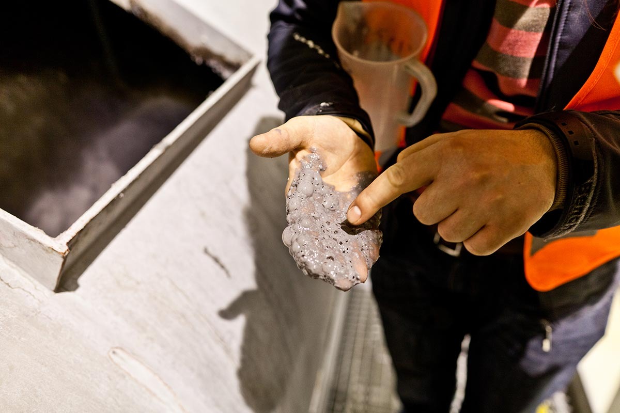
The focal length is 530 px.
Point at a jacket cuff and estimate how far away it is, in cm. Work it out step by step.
Position in the image: (573, 170)
Opposite edges: (566, 111), (568, 232)
Size in pixels = √((568 − 566)² + (232 − 111)²) = 121 px
Real size ≈ 10.6 cm
Distance from the camera = focal length × real size / size in pixels = 530 × 10.6 / 121 = 46.4 cm
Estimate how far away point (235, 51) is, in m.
0.832
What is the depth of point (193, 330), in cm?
64.8
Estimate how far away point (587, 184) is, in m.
0.460
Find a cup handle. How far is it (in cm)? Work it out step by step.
Position in the image: (424, 95)
Opposite edges: (414, 124), (423, 64)
Size in pixels = √((423 − 414)² + (124 − 64)²) = 61 px
Real size ≈ 6.9 cm
Distance from the camera = focal length × real size / size in pixels = 530 × 6.9 / 61 = 60.0 cm
